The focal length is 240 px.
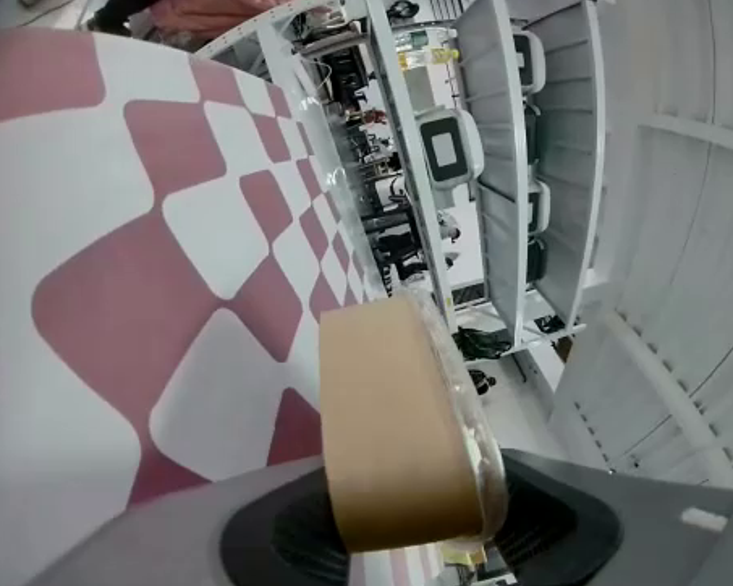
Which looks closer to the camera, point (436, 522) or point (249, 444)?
point (436, 522)

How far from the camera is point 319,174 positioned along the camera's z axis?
0.490 m

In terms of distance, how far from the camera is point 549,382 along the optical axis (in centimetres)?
370.5

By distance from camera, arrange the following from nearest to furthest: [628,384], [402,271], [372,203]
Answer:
[628,384] < [402,271] < [372,203]

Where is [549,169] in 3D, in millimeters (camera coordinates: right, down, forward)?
(1133, -873, 1266)

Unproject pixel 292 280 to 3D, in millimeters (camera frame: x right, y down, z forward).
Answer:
(-77, -13, 258)

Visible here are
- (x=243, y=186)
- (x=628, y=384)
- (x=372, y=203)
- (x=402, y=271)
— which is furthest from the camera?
(x=372, y=203)

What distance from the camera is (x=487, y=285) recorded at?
77.22 inches

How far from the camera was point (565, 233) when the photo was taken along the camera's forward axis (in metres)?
1.267

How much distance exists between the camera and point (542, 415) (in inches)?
152.75

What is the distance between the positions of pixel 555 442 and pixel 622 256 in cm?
422.6

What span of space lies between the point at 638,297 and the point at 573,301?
4.403ft

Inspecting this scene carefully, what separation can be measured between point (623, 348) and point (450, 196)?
5.544 m

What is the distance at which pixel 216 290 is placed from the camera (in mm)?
153

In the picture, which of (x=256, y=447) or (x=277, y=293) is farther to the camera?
(x=277, y=293)

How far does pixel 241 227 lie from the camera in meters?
0.201

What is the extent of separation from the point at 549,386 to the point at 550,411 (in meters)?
0.753

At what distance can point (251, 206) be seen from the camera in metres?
0.223

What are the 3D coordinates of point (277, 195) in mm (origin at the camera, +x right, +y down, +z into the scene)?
(-104, -113, 283)

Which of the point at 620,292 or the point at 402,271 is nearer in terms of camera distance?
the point at 620,292

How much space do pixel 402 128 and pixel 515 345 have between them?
4.998 feet

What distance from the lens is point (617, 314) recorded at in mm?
1894

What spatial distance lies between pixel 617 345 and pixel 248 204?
3.484 m
